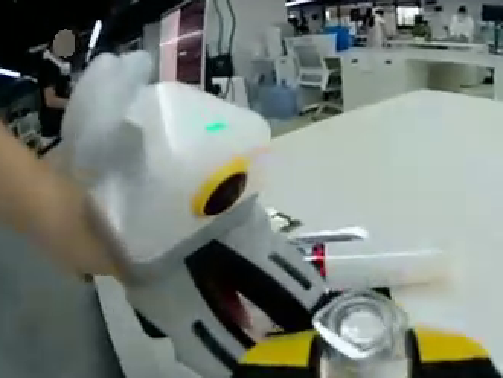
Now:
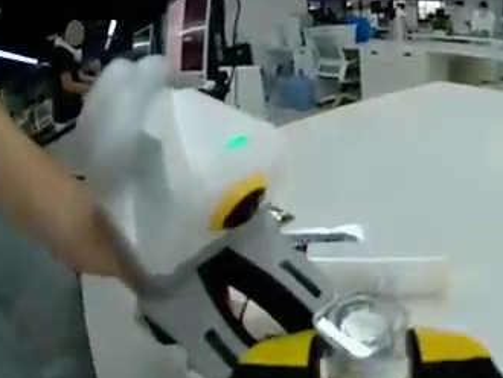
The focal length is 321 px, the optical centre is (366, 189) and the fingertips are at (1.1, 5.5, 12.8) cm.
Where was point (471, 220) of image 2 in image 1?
[462, 217]
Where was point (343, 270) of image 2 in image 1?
[340, 266]
